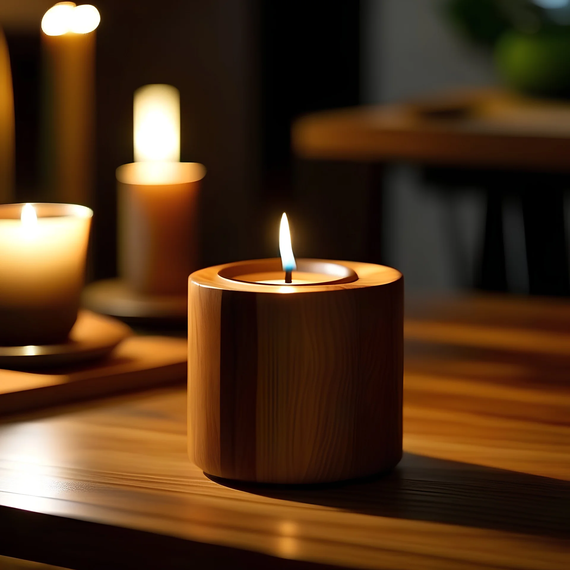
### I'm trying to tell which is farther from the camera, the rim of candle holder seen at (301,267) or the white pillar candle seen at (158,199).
the white pillar candle

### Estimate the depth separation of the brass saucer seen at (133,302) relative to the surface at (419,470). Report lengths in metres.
0.186 m

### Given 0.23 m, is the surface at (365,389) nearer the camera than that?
no

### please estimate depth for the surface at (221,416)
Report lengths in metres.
0.506 m

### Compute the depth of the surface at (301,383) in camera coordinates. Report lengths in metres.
0.501 m

